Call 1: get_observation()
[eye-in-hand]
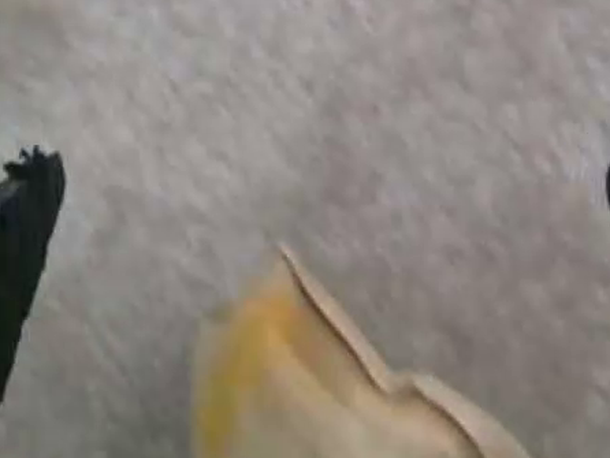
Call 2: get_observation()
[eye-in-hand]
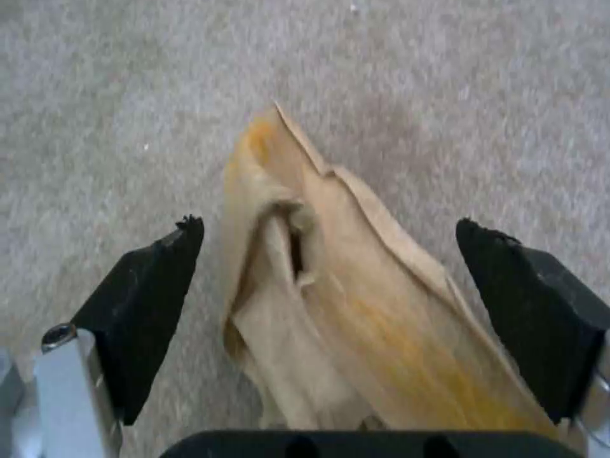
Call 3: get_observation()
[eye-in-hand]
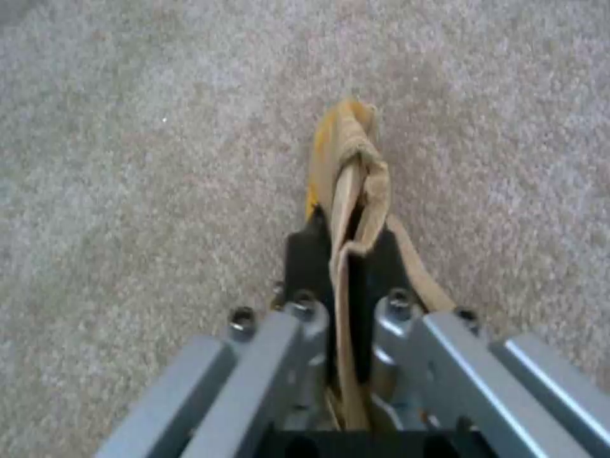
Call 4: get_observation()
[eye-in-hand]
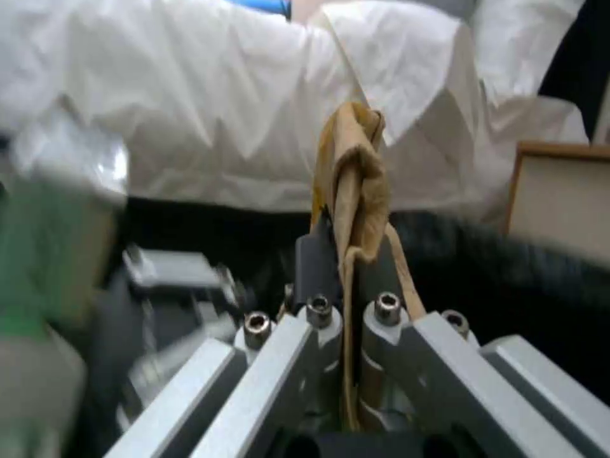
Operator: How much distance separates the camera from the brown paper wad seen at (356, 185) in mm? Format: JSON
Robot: {"value_mm": 111}
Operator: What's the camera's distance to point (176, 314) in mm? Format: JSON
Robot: {"value_mm": 143}
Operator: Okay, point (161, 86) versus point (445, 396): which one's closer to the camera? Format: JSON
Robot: {"value": "point (445, 396)"}
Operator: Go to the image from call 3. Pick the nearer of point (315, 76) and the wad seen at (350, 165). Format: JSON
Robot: {"value": "wad seen at (350, 165)"}
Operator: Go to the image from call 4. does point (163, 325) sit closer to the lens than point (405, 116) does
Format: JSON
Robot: {"value": true}
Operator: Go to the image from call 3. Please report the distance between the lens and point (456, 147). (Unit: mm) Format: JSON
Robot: {"value_mm": 149}
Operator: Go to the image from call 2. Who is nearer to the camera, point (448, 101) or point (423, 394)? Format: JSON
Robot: {"value": "point (423, 394)"}
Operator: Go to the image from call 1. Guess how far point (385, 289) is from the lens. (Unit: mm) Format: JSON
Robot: {"value_mm": 176}
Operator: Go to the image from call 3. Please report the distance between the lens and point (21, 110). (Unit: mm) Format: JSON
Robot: {"value_mm": 194}
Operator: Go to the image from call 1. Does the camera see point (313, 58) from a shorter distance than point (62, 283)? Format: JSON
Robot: {"value": false}
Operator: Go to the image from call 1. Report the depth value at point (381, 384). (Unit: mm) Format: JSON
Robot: {"value_mm": 159}
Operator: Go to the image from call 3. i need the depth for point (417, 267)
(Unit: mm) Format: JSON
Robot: {"value_mm": 122}
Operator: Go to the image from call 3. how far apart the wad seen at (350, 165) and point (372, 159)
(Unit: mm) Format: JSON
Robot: {"value_mm": 8}
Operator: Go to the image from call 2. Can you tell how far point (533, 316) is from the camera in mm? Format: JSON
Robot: {"value_mm": 87}
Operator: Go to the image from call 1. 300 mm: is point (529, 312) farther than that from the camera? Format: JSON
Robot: {"value": false}
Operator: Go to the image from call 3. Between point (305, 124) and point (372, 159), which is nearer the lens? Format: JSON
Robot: {"value": "point (372, 159)"}
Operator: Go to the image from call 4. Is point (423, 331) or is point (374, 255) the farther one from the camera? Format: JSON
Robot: {"value": "point (374, 255)"}
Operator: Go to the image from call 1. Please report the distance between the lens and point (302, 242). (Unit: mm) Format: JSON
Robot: {"value_mm": 180}
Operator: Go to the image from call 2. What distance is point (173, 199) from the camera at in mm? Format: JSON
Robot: {"value_mm": 165}
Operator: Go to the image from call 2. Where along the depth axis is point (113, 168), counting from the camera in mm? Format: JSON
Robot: {"value_mm": 174}
